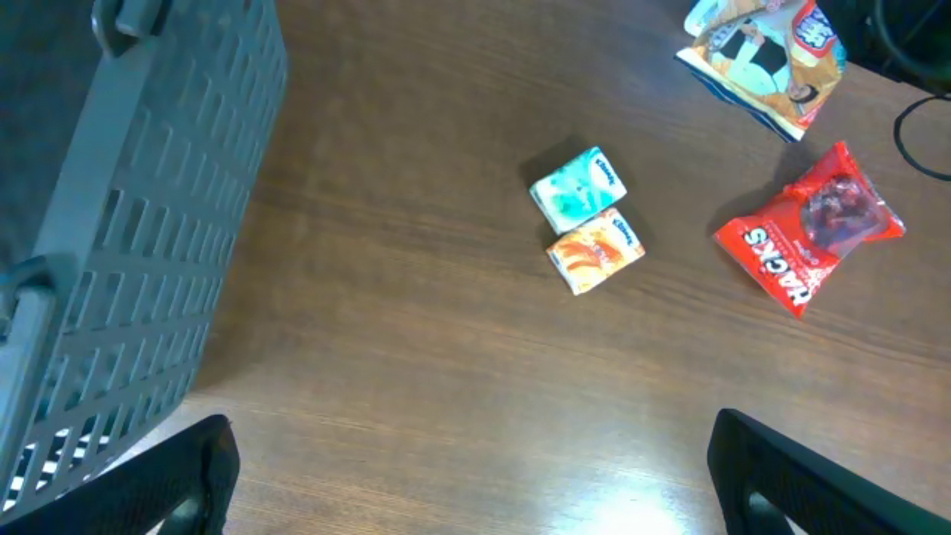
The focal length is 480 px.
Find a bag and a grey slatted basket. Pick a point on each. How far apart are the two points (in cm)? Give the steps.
Bag: at (791, 242), depth ≈ 47.0 cm
Grey slatted basket: at (127, 186), depth ≈ 21.7 cm
Offset in the image plane ≈ 46.7 cm
Depth offset = 47.0 − 21.7 = 25.3 cm
Straight-line distance = √(offset in the image plane² + depth offset²) = √(46.7² + 25.3²) = 53.1 cm
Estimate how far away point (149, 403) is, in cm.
32.6
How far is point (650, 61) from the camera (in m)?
0.500
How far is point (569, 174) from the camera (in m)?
0.453
